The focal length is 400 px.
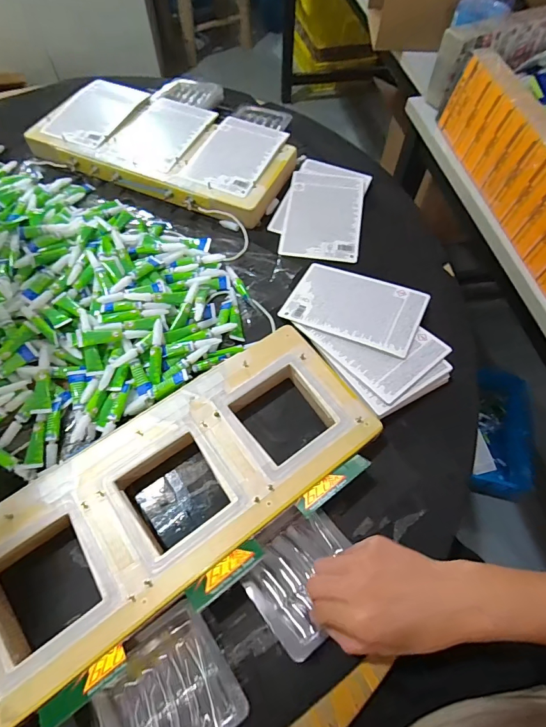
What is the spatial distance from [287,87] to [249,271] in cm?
203.1

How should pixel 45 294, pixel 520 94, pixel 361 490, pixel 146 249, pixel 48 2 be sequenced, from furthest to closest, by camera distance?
pixel 48 2 → pixel 520 94 → pixel 146 249 → pixel 45 294 → pixel 361 490

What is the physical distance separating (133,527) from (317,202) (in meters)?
0.518

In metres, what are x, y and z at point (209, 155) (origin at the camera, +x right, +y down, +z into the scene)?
(-0.101, -0.329, 0.629)

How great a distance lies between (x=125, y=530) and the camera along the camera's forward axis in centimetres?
37.1

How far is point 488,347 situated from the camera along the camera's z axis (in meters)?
1.170

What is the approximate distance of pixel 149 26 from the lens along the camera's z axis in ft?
6.598

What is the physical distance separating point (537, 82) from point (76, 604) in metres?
1.007

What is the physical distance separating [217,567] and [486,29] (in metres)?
0.949

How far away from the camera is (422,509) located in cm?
41.9

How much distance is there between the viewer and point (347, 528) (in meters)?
0.410

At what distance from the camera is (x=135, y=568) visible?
35.8cm

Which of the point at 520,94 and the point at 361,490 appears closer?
the point at 361,490

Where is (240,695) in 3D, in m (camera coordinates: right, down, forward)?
(-0.028, 0.282, 0.337)

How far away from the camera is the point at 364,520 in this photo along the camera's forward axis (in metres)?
0.414

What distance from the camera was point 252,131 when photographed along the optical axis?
0.660 meters

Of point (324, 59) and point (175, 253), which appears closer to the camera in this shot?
point (175, 253)

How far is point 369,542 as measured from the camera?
1.072 ft

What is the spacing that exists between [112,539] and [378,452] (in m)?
0.286

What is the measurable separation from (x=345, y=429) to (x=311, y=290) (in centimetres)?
20.7

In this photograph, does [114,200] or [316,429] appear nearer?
[316,429]

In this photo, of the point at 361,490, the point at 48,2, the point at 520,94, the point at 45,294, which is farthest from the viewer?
the point at 48,2

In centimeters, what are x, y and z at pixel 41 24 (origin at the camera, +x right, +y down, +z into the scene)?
(-114.4, -167.5, 196.2)
